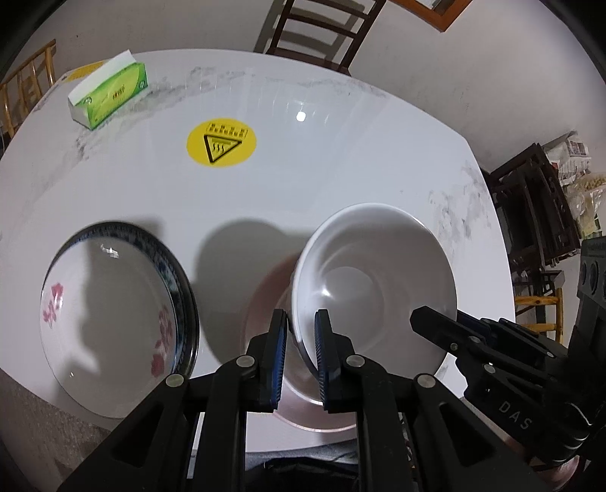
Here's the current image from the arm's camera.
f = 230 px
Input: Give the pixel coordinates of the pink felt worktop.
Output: no pink felt worktop in this image
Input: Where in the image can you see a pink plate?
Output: (261,302)
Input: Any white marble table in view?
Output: yes
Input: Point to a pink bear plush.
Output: pink bear plush not found
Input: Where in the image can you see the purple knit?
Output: purple knit not visible
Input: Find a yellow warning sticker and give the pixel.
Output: (222,142)
